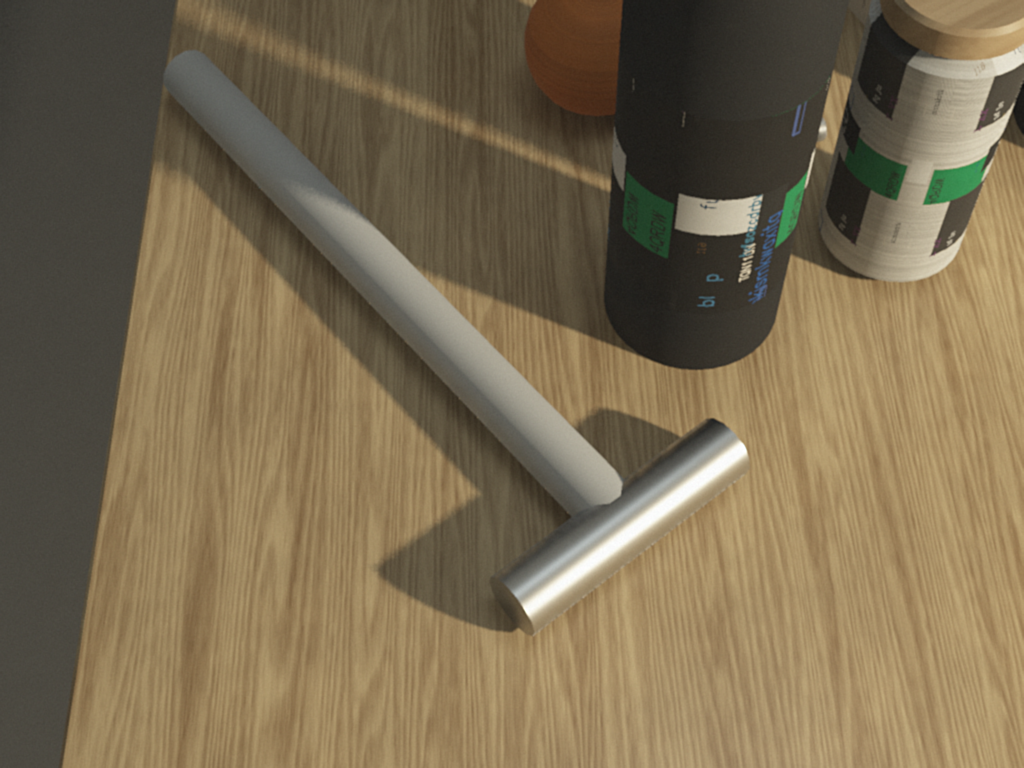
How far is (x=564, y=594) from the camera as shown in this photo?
0.538 m

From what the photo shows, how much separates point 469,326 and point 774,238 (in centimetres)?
13.1

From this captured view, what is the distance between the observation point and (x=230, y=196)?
0.675 metres

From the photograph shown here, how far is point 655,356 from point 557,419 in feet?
0.208

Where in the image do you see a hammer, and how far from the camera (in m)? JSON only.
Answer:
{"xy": [476, 374], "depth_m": 0.588}

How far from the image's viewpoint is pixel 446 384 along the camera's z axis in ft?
1.984

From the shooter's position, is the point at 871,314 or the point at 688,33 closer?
the point at 688,33

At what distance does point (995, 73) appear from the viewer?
534mm

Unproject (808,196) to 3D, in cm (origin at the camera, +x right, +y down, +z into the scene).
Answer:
(13.6, -8.6, 67.0)

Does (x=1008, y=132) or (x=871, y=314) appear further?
(x=1008, y=132)

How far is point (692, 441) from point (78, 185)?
4.578 feet

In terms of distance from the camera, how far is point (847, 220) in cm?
62.0

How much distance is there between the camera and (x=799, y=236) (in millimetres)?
657

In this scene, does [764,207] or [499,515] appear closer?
[764,207]

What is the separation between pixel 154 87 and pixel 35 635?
0.765 meters

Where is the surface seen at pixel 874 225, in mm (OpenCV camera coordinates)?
(152, -66, 610)

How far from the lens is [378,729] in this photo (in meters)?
0.532

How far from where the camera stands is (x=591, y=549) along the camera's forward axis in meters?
0.543
